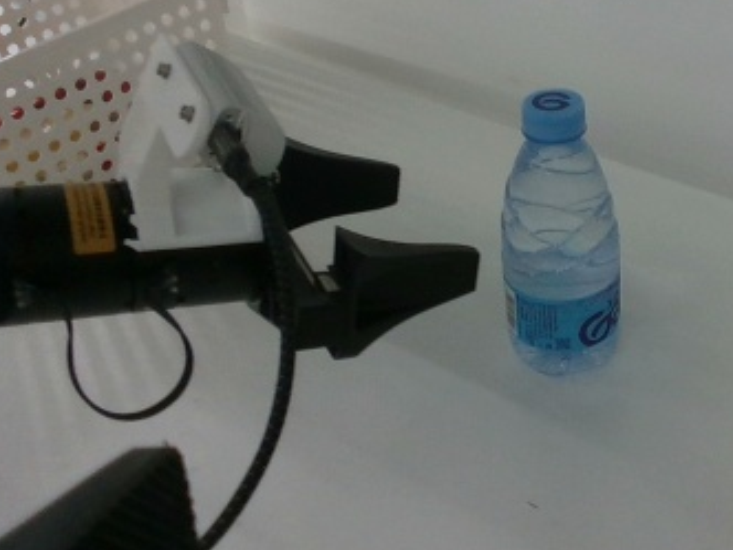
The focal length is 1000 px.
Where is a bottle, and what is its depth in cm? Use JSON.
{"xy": [564, 239], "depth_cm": 52.5}
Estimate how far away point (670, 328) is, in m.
0.61
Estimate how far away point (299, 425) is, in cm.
54.7
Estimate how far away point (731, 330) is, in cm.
61.1
